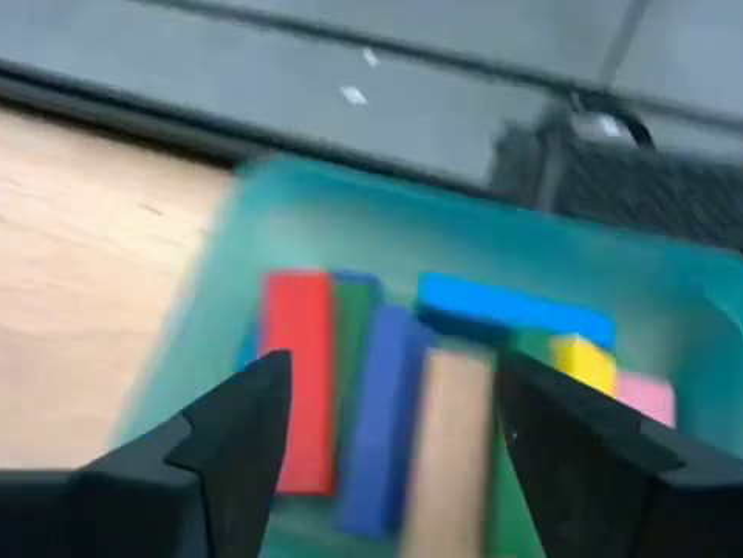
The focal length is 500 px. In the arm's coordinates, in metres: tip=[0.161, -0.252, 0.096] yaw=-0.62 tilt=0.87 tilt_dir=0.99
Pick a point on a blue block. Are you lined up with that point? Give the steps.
Blue block: at (472, 310)
Where the gripper would land if lowered vertically: (388, 430)
Error right in the picture ≈ 0.035 m
Error up in the picture ≈ 0.048 m
Picture right, in the arm's axes = (cos(yaw), sin(yaw)) = (cos(-0.62), sin(-0.62)) = (0.814, -0.581)
Picture up, in the arm's axes = (-sin(yaw), cos(yaw)) = (0.581, 0.814)
Move = error right × picture right + error up × picture up = 0.035 × (0.814, -0.581) + 0.048 × (0.581, 0.814) = (0.056, 0.019) m
Target = tip + move = (0.161, -0.252) + (0.056, 0.019) = (0.217, -0.233) m
Distance to move = √(0.056² + 0.019²) = 0.059 m
Lined up (within 0.02 m)? 0.059 ≥ 0.02, so no
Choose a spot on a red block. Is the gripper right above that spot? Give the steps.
Red block: at (297, 307)
Where the gripper would land if lowered vertically: (388, 430)
Error right in the picture ≈ -0.031 m
Error up in the picture ≈ 0.042 m
Picture right, in the arm's axes = (cos(yaw), sin(yaw)) = (cos(-0.62), sin(-0.62)) = (0.814, -0.581)
Picture up, in the arm's axes = (-sin(yaw), cos(yaw)) = (0.581, 0.814)
Move = error right × picture right + error up × picture up = -0.031 × (0.814, -0.581) + 0.042 × (0.581, 0.814) = (-0.001, 0.052) m
Target = tip + move = (0.161, -0.252) + (-0.001, 0.052) = (0.160, -0.200) m
Distance to move = √((-0.001)² + 0.052²) = 0.052 m
Lined up (within 0.02 m)? 0.052 ≥ 0.02, so no
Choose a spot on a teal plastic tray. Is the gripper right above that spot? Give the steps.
Teal plastic tray: at (703, 312)
Where the gripper would land if lowered vertically: (388, 430)
Error right in the picture ≈ 0.114 m
Error up in the picture ≈ 0.040 m
Picture right, in the arm's axes = (cos(yaw), sin(yaw)) = (cos(-0.62), sin(-0.62)) = (0.814, -0.581)
Picture up, in the arm's axes = (-sin(yaw), cos(yaw)) = (0.581, 0.814)
Move = error right × picture right + error up × picture up = 0.114 × (0.814, -0.581) + 0.040 × (0.581, 0.814) = (0.116, -0.034) m
Target = tip + move = (0.161, -0.252) + (0.116, -0.034) = (0.277, -0.286) m
Distance to move = √(0.116² + (-0.034)²) = 0.121 m
Lined up (within 0.02 m)? 0.121 ≥ 0.02, so no
